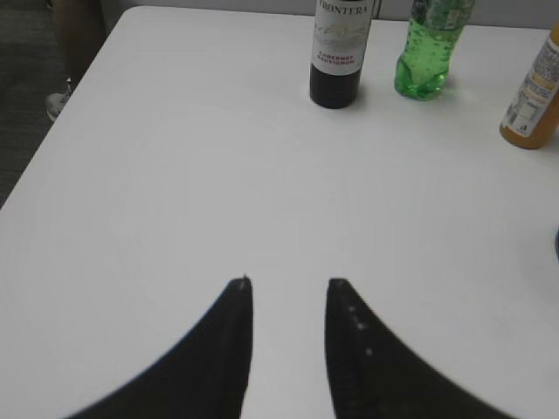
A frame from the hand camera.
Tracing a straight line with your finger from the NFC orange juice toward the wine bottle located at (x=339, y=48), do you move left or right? left
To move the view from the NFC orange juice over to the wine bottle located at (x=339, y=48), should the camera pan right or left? left
